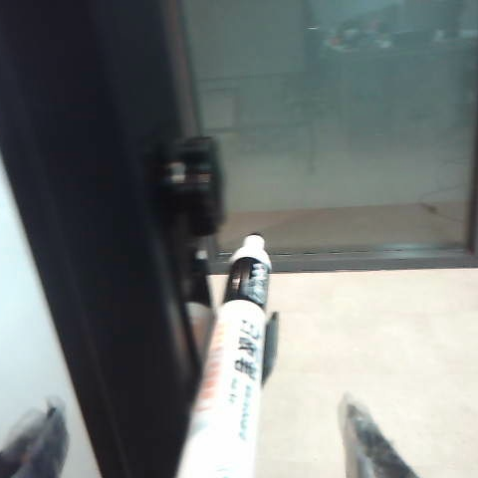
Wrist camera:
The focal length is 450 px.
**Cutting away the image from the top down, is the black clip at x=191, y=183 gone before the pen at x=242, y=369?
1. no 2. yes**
2

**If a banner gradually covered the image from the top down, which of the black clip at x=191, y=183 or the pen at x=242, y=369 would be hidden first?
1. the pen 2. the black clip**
2

